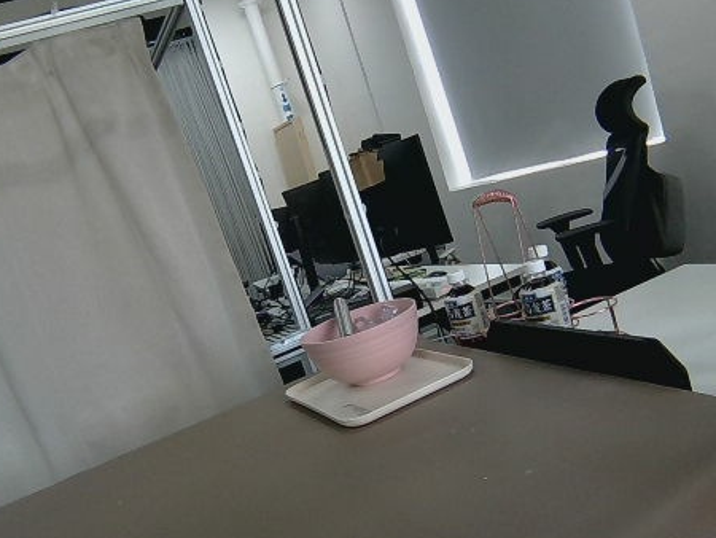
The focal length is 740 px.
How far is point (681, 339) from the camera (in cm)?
118.6
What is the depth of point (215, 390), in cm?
189.6
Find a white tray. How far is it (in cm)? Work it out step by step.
Pixel: (350, 406)
Edge pixels: (309, 407), (471, 366)
Size in the image = sqrt((471 - 309)**2 + (407 - 366)**2) = 167 px
Physical size ~ 26.2 cm
Depth = focal length * physical size / size in the image = 740 * 26.2 / 167 = 116.1 cm
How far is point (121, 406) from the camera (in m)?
1.834
